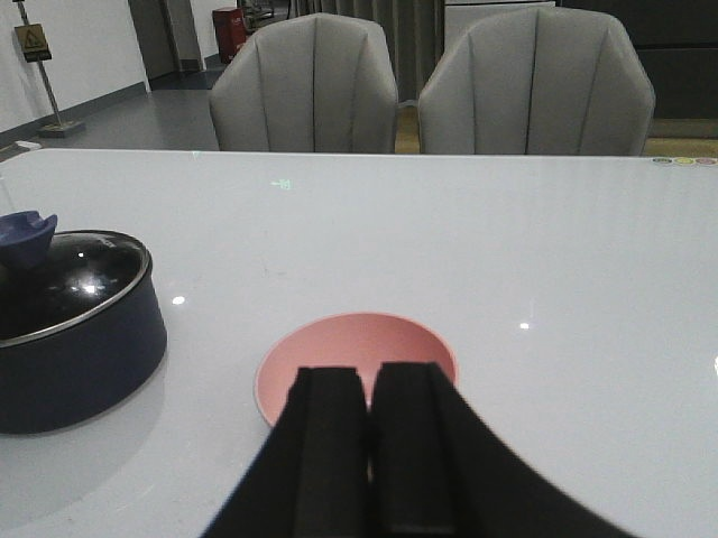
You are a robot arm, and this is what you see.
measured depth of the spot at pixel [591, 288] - 54cm
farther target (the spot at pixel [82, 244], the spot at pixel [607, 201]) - the spot at pixel [607, 201]
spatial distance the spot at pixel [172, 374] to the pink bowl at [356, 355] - 16cm
